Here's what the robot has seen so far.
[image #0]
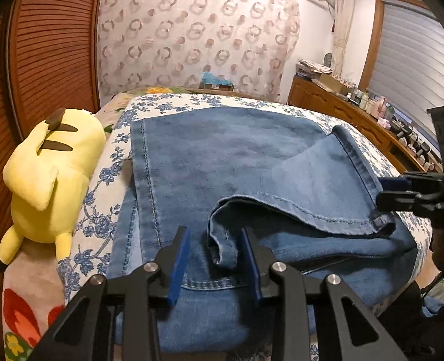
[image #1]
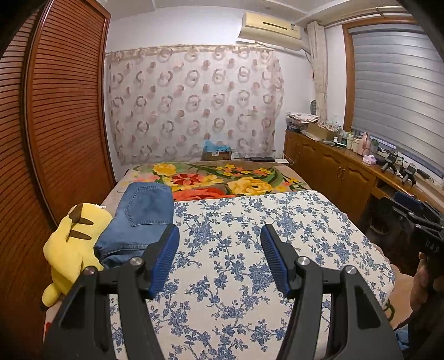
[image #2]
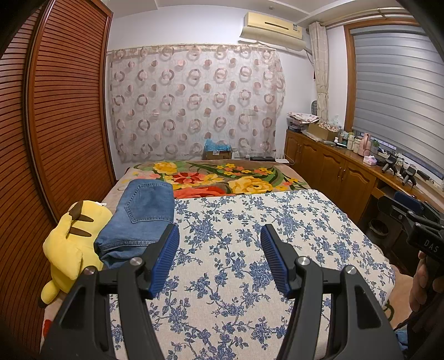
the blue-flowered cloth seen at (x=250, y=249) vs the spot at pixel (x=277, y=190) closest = The blue-flowered cloth seen at (x=250, y=249)
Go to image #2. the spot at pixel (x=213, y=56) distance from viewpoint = 1.64 metres
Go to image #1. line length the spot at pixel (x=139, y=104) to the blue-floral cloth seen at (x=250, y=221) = 2.00 metres
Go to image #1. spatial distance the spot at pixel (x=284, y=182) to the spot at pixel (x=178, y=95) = 1.55 metres
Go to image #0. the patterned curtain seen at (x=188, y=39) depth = 1.51 metres
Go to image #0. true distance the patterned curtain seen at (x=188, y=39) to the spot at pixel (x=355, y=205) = 2.08 metres
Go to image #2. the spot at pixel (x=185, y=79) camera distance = 1.73 metres
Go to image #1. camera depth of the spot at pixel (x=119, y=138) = 1.88 metres
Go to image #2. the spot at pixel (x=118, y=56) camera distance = 1.38 metres
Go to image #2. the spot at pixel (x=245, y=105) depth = 1.98 metres
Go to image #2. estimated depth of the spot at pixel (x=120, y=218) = 0.35 metres
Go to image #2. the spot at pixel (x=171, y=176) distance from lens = 1.27 metres
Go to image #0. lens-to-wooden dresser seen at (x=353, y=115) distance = 1.26 metres
